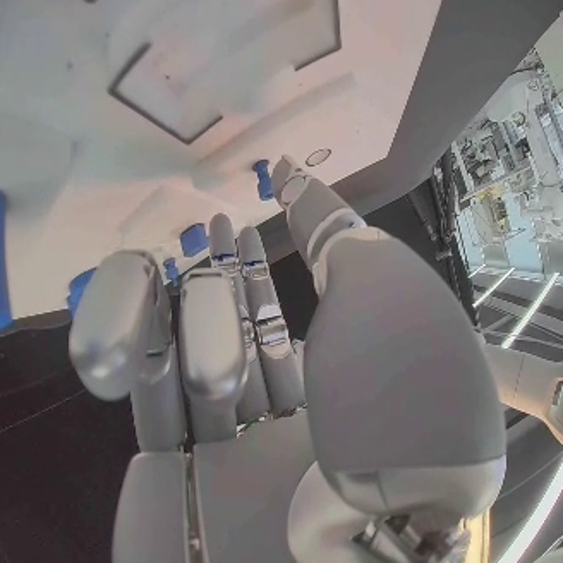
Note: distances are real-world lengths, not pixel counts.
Query: Can you estimate how far the point at (x=474, y=148) is from the point at (x=512, y=388)? Answer in a sentence.
Result: The 3D distance between the point at (x=512, y=388) and the point at (x=474, y=148) comes to 338.3 cm.
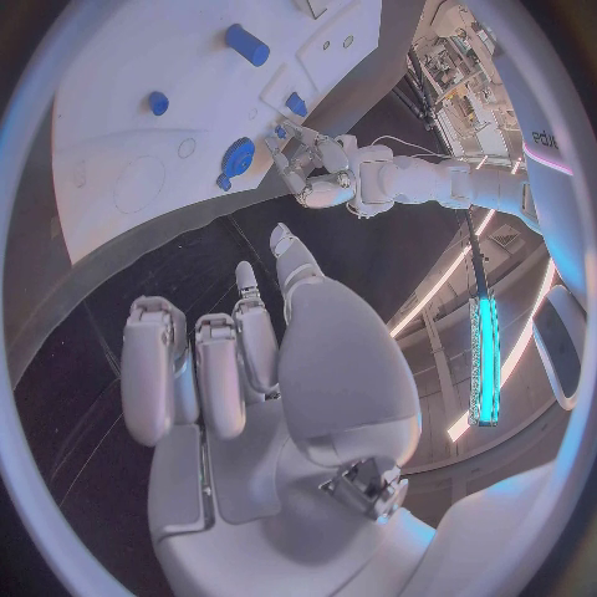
Query: Can you estimate how far the point at (x=414, y=322) is from the point at (x=378, y=240)? Answer in a sentence.
Result: The 3D distance between the point at (x=378, y=240) and the point at (x=414, y=322) comes to 235.3 cm.
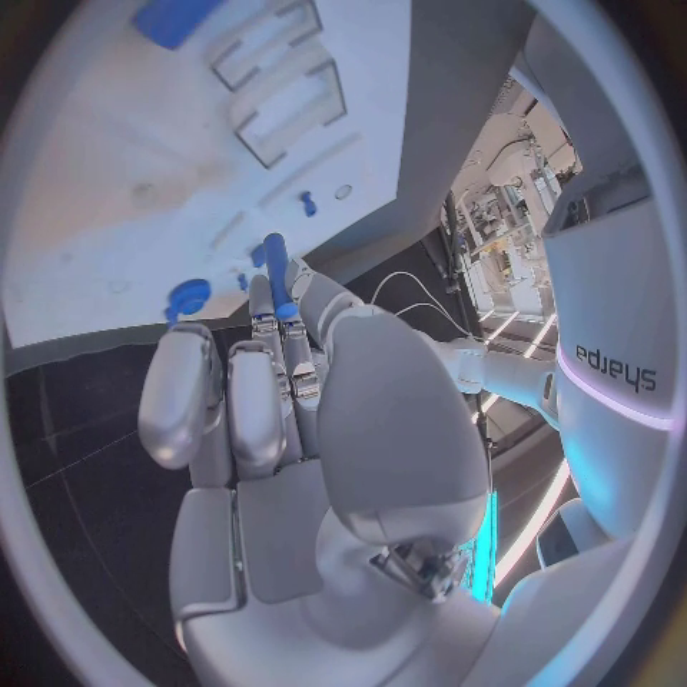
Query: Can you estimate how far the point at (x=175, y=262) is from the point at (x=209, y=171)? Answer in a sentence.
Result: The 3D distance between the point at (x=209, y=171) and the point at (x=175, y=262) comes to 10.5 cm.
